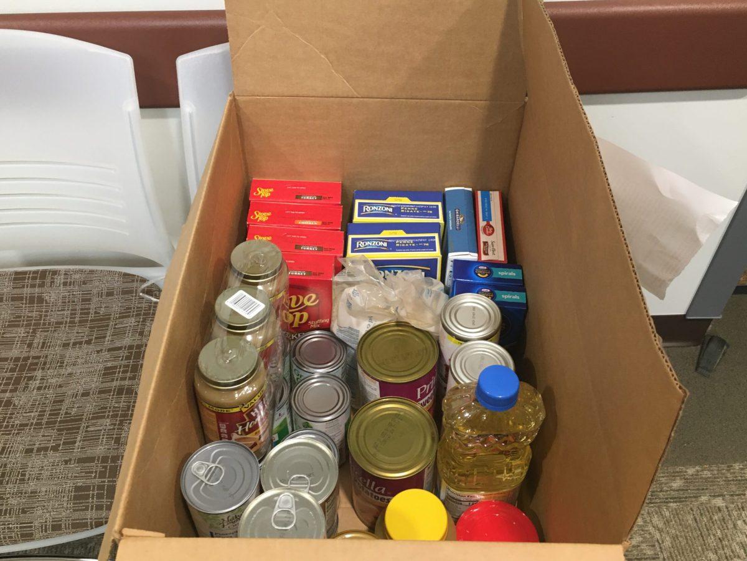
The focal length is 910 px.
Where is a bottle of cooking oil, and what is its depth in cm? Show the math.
Position in the image: (486, 438)
Edges: (455, 519), (510, 369)
Size in the image = √((510 − 455)² + (519 − 369)²) = 160 px
True size ≈ 18.4 cm
Depth = focal length × true size / size in the image = 910 × 18.4 / 160 = 104.7 cm
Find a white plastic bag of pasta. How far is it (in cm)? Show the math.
Position in the image: (382, 300)
Edges: (333, 298), (445, 300)
Size in the image = √((445 − 333)² + (300 − 298)²) = 112 px
True size ≈ 14.5 cm
Depth = focal length × true size / size in the image = 910 × 14.5 / 112 = 117.8 cm
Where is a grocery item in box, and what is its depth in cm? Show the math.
Position in the image: (459, 228)
Edges: (449, 288), (460, 187)
Size in the image = √((460 − 449)² + (288 − 187)²) = 102 px
True size ≈ 14.1 cm
Depth = focal length × true size / size in the image = 910 × 14.1 / 102 = 125.8 cm
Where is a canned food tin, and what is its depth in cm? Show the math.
Position in the image: (389, 454)
Edges: (366, 524), (407, 400)
Size in the image = √((407 − 366)² + (524 − 400)²) = 131 px
True size ≈ 14.9 cm
Depth = focal length × true size / size in the image = 910 × 14.9 / 131 = 103.5 cm
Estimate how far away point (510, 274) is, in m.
1.197
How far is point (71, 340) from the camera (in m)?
1.373
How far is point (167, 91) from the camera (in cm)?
149.3
